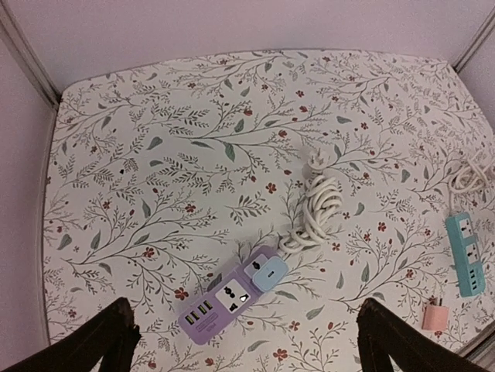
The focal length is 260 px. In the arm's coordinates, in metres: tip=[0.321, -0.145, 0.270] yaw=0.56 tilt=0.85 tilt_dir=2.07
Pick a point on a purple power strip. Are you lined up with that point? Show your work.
Purple power strip: pixel (220, 305)
Spot straight below the gripper: (232, 300)
Error right in the image ≈ -0.014 m
Error up in the image ≈ -0.007 m
Image right, in the arm's axes = (cos(yaw), sin(yaw)) = (cos(0.56), sin(0.56)) = (0.847, 0.531)
Image up, in the arm's axes = (-sin(yaw), cos(yaw)) = (-0.531, 0.847)
Move = error right × image right + error up × image up = -0.014 × (0.847, 0.531) + (-0.007) × (-0.531, 0.847) = (-0.008, -0.013) m
Target = tip + move = (0.321, -0.145) + (-0.008, -0.013) = (0.313, -0.158) m
Distance to move = √((-0.008)² + (-0.013)²) = 0.015 m
Lined up (within 0.02 m)? 0.015 < 0.02, so yes
